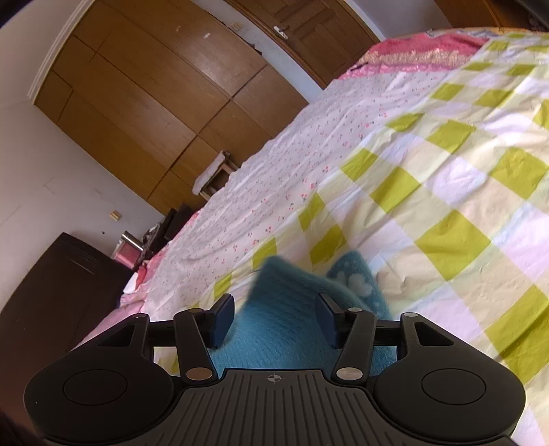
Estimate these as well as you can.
### need distance pixel <205, 246> to pixel <410, 201>
A) 0.37 m
B) 0.61 m
B

### How distant is pixel <143, 75> from pixel <388, 125>?
A) 1.34 m
B) 2.12 m
B

### Which one's nearer, pixel <410, 201> or pixel <377, 189>?
A) pixel <410, 201>
B) pixel <377, 189>
A

### Tell me the distance from the viewpoint to pixel <388, 125>.
A) 0.22 m
B) 0.14 m
C) 0.37 m
C

